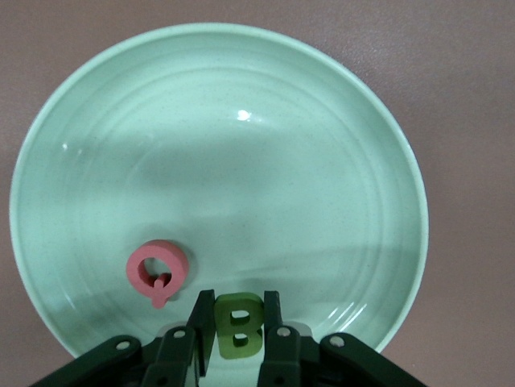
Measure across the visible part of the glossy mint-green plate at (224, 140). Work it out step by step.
Real size ≈ 18.6 cm
Edge pixels: (11, 192), (422, 184)
Apparent size = √((422 − 11)² + (192 − 184)²) = 411 px
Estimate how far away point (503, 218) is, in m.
0.166
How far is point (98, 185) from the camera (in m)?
0.163
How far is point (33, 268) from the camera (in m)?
0.154
